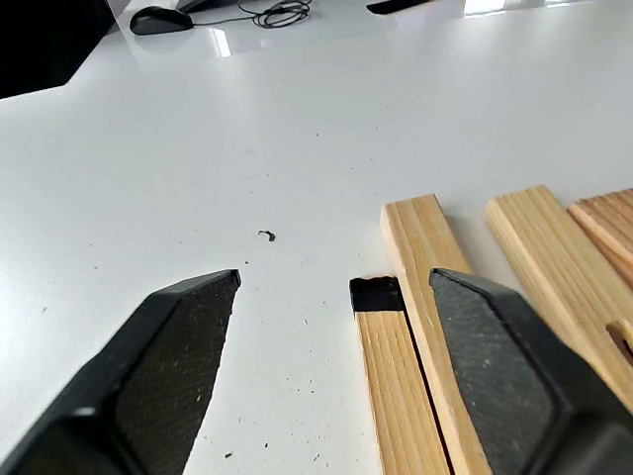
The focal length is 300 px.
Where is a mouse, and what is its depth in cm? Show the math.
Location: (152, 20)
Endpoints: (131, 22), (189, 16)
Size in the image = √((189 - 131)² + (22 - 16)²) = 58 px
Actual size ≈ 9.7 cm
Distance from the camera = focal length · actual size / size in the image = 300 · 9.7 / 58 = 50.2 cm
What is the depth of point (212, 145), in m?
0.278
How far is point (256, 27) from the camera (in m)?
0.495
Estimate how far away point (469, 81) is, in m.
0.320
